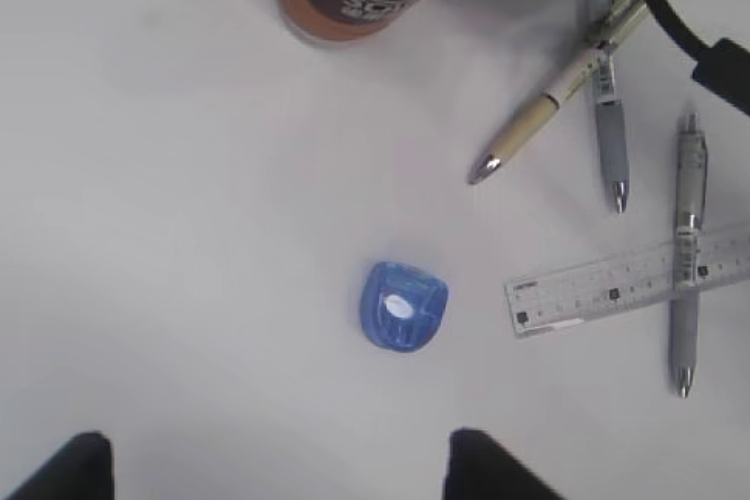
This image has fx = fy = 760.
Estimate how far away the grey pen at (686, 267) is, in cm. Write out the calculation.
Actual size ≈ 14.8 cm
Edges: (681, 397), (694, 115)
Size in the image = √((694 - 681)² + (397 - 115)²) = 282 px
Distance = focal length · actual size / size in the image = 760 · 14.8 / 282 = 39.9 cm
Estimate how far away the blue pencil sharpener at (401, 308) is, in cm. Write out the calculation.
Actual size ≈ 4.0 cm
Edges: (391, 349), (412, 267)
Size in the image = √((412 - 391)² + (349 - 267)²) = 85 px
Distance = focal length · actual size / size in the image = 760 · 4.0 / 85 = 35.8 cm
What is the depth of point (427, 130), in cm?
37.3
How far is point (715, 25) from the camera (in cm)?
40.9
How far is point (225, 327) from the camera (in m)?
0.352
